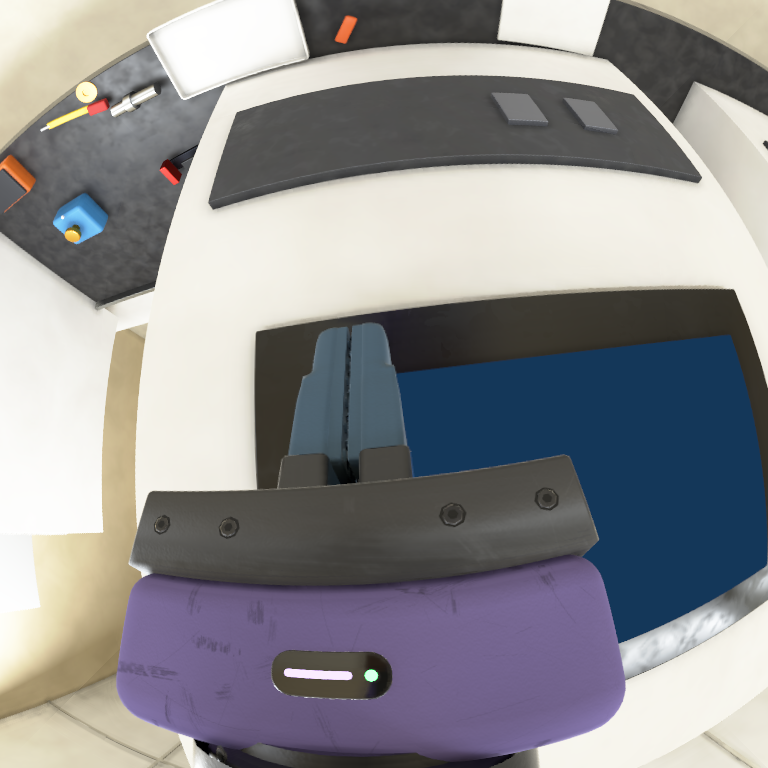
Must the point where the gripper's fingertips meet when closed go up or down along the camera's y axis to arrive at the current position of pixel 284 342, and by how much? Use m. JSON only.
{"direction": "up", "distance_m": 0.028}

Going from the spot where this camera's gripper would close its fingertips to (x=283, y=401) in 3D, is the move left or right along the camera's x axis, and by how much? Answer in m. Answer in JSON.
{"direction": "left", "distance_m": 0.069}

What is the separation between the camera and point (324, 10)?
38.4 cm

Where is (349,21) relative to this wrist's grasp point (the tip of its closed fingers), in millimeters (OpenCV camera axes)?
(-52, -633, 276)

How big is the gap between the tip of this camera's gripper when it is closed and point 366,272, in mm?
208

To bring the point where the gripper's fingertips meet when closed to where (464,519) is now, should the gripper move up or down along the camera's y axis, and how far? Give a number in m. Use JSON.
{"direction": "down", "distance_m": 0.030}

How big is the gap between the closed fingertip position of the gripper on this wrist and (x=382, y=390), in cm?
3.9

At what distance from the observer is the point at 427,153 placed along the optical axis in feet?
1.117

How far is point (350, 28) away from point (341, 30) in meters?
0.017

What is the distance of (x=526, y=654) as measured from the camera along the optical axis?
0.133ft

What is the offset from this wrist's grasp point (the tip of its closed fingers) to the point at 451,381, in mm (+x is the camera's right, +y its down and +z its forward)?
(58, 4, 131)

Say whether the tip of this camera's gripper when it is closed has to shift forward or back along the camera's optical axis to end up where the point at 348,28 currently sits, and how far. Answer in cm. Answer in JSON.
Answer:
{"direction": "forward", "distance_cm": 29.0}

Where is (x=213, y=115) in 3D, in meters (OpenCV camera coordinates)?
(-0.291, -0.458, 0.449)

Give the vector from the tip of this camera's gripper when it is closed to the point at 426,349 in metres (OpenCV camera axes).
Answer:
(0.041, -0.020, 0.143)

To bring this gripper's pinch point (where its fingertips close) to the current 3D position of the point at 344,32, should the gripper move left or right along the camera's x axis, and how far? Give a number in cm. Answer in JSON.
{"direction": "left", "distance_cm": 6.2}

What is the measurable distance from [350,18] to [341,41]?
5.2cm

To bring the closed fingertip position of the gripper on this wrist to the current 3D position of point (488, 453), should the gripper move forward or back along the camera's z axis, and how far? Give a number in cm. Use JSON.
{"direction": "forward", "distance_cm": 11.4}

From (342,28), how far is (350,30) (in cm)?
1.5

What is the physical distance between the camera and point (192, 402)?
298 mm

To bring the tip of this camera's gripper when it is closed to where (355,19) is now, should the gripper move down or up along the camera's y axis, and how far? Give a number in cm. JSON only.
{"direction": "up", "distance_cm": 63.6}
